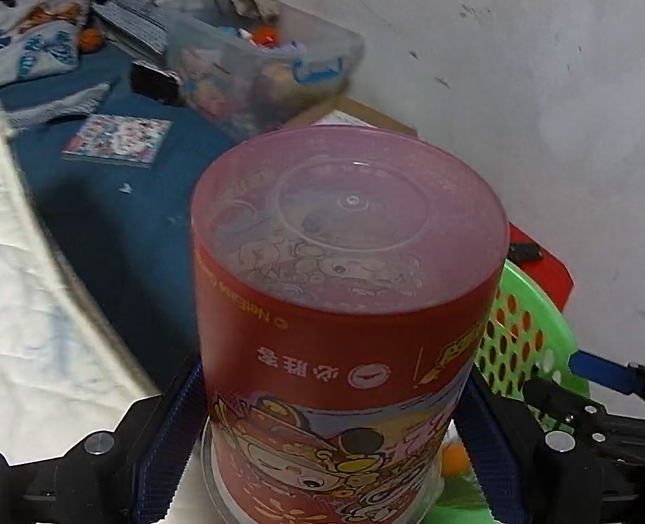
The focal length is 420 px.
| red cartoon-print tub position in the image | (x=348, y=335) |
